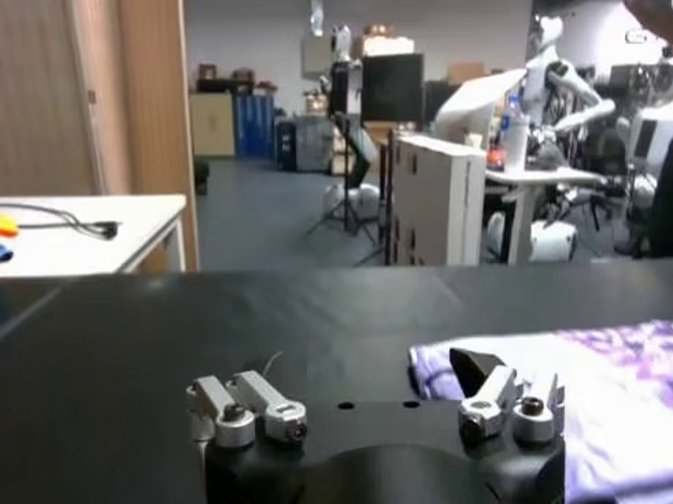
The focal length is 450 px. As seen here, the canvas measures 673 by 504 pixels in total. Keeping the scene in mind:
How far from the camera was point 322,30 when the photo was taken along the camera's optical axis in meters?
6.68

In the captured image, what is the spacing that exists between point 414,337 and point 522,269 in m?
0.28

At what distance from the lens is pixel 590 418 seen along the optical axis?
0.31 meters

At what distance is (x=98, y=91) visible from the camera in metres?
1.72

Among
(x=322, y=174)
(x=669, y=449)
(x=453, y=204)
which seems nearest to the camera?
(x=669, y=449)

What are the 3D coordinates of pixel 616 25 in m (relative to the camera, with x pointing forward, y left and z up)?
(6.055, -3.871, 3.134)

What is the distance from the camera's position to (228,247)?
3304 mm

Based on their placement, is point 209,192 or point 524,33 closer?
point 209,192

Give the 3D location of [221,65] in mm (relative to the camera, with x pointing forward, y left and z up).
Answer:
(6885, 1745, 2836)

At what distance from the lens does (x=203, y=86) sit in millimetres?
7007

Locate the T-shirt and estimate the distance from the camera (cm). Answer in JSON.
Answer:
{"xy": [653, 399], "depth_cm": 33.5}

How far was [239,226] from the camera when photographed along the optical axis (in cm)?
381.0

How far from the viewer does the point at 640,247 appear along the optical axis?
2097 mm

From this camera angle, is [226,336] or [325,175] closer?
[226,336]

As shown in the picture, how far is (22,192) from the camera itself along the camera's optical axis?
1.83 m

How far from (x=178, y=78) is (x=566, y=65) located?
6.975 ft

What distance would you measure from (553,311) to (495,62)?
7103 mm

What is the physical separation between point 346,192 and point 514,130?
2.23m
